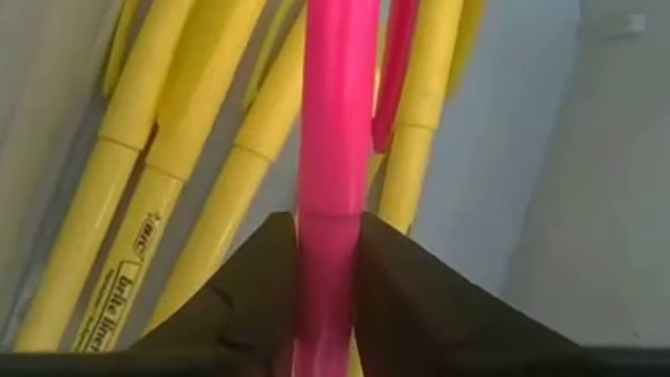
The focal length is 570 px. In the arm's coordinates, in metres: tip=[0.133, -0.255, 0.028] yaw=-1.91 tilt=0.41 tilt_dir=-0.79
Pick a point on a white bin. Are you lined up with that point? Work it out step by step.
White bin: pixel (660, 18)
Going straight down, the gripper lands at: (280, 212)
Offset right in the picture ≈ 0.088 m
Offset up in the picture ≈ 0.049 m
Picture right, in the arm's axes = (cos(yaw), sin(yaw)) = (cos(-1.91), sin(-1.91)) = (-0.333, -0.943)
Picture up, in the arm's axes = (-sin(yaw), cos(yaw)) = (0.943, -0.333)
Move = offset right * picture right + offset up * picture up = 0.088 * (-0.333, -0.943) + 0.049 * (0.943, -0.333) = (0.017, -0.099) m
Target = tip + move = (0.133, -0.255) + (0.017, -0.099) = (0.150, -0.354) m
Distance to move = sqrt(0.017^2 + (-0.099)^2) = 0.100 m
Lined up (within 0.02 m)? 0.100 >= 0.02, so no
